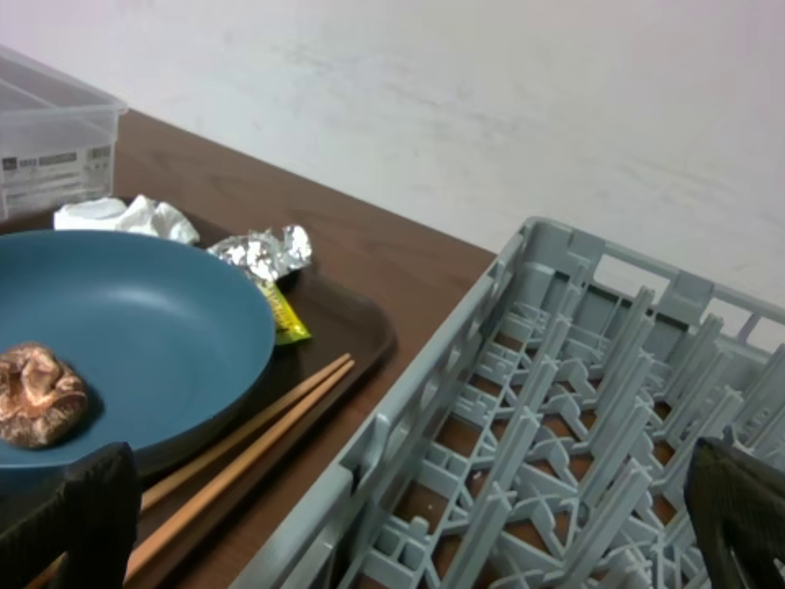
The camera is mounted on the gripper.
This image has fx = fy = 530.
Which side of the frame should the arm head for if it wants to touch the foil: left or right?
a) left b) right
a
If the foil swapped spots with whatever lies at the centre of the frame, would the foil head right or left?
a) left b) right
b
